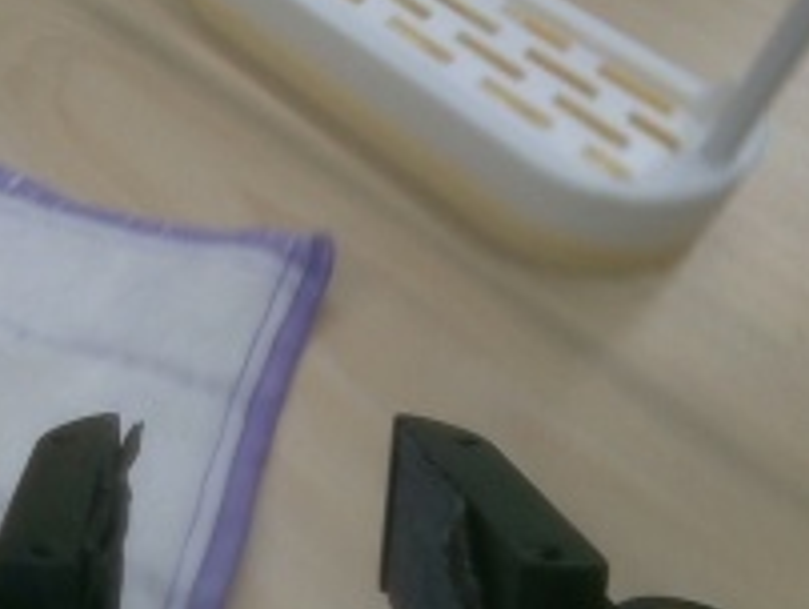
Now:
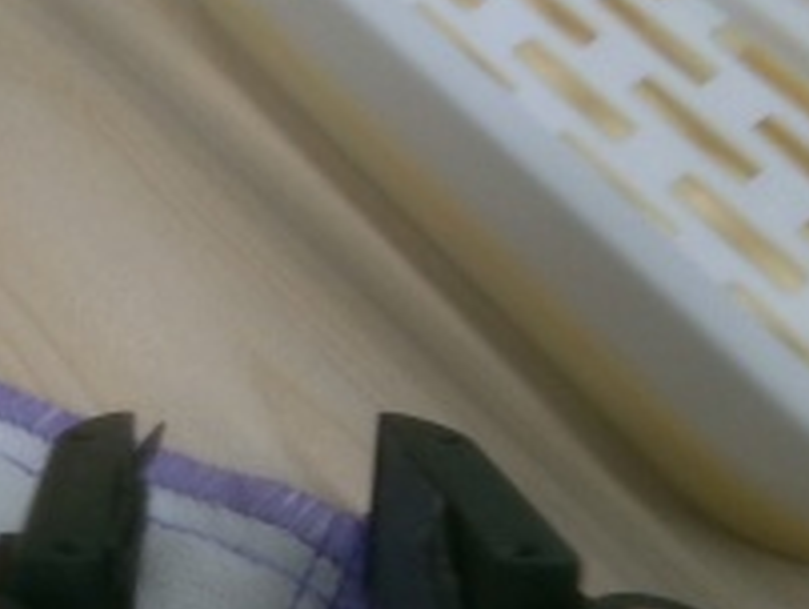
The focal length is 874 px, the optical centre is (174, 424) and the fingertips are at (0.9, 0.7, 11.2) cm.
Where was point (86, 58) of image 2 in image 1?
[132, 48]
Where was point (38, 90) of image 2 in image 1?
[104, 66]
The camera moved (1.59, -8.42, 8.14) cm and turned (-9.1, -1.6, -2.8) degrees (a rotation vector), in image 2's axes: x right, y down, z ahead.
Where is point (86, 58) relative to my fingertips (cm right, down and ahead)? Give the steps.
Same point in image 1: (132, 48)
Lens distortion: small
Corrected for the turn = (132, 48) rotated by (9.1, 1.6, 2.8) degrees = (177, -131)
Shift in y = -131 - 58 = -189 px
Pixels from centre = -131 - 424 = -555 px
Depth = (focal length × move down - pixels from centre × move ahead) / shift = (874 × (-8.42) - (-555) × 8.14) / (-189) = (-7359.08 - (-4517.7)) / (-189) = -2841.38 / (-189) = 15.0 cm
Right of the camera = (x - centre x) × depth / focal length = (86 - 174) × 15.0 / 874 = -1.5 cm
Down from the camera = (y - centre y) × depth / focal length = (58 - 424) × 15.0 / 874 = -6.3 cm
Offset = (right, down, depth) - fingertips = (-1.5, -6.3, 15.0) - (0.9, 0.7, 11.2) = (-2.4, -7.0, 3.8) cm
If I closed now, would that point be between the fingertips? no
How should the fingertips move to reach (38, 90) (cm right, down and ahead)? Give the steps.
Same point in image 1: (104, 66)
Lens distortion: small
Corrected for the turn = (104, 66) rotated by (9.1, 1.6, 2.8) degrees = (146, -111)
Shift in y = -111 - 90 = -201 px
Pixels from centre = -111 - 424 = -535 px
Depth = (focal length × move down - pixels from centre × move ahead) / shift = (874 × (-8.42) - (-535) × 8.14) / (-201) = (-7359.08 - (-4354.9)) / (-201) = -3004.18 / (-201) = 14.9 cm
Right of the camera = (x - centre x) × depth / focal length = (38 - 174) × 14.9 / 874 = -2.3 cm
Down from the camera = (y - centre y) × depth / focal length = (90 - 424) × 14.9 / 874 = -5.7 cm
Offset = (right, down, depth) - fingertips = (-2.3, -5.7, 14.9) - (0.9, 0.7, 11.2) = (-3.2, -6.4, 3.7) cm
If I closed now, would that point be between the fingertips? no
